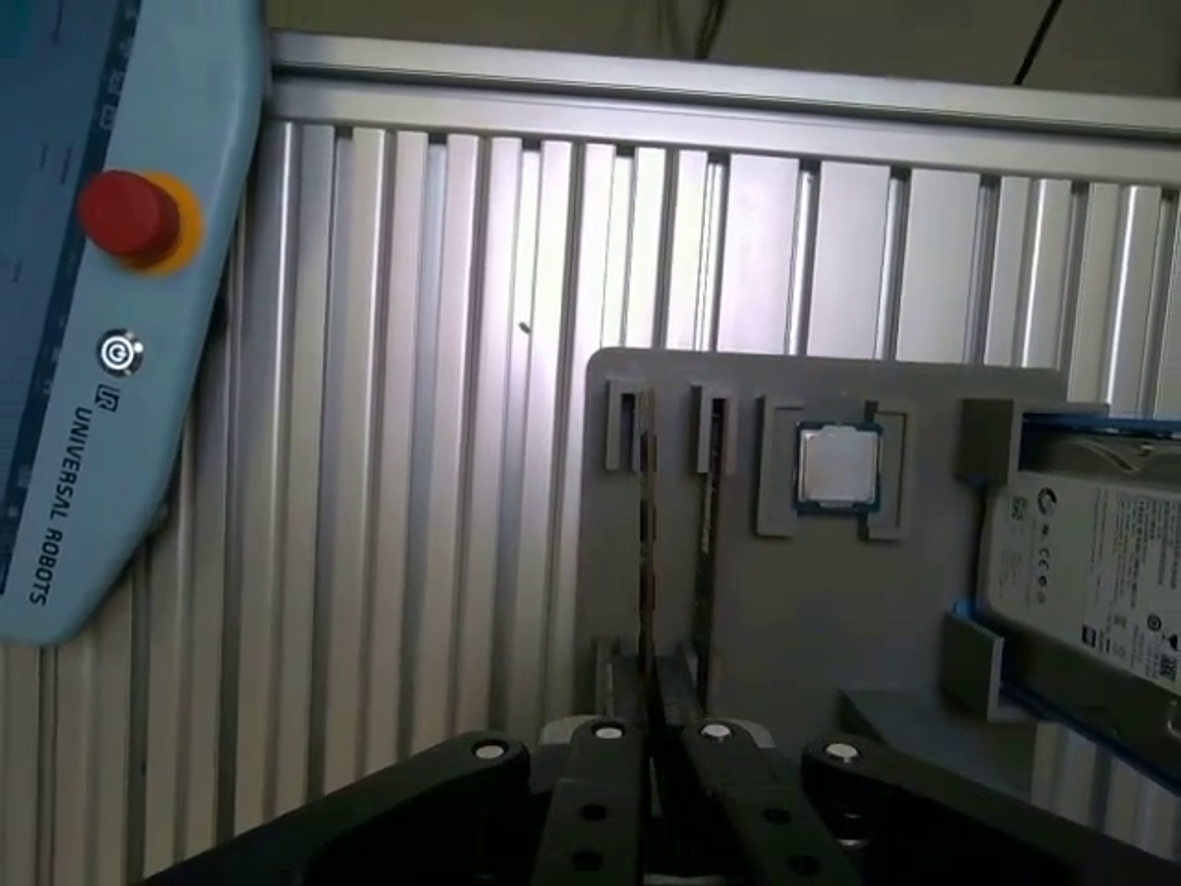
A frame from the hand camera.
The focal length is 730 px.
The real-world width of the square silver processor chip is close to 3.4 centimeters.
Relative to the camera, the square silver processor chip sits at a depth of 29.7 centimeters.
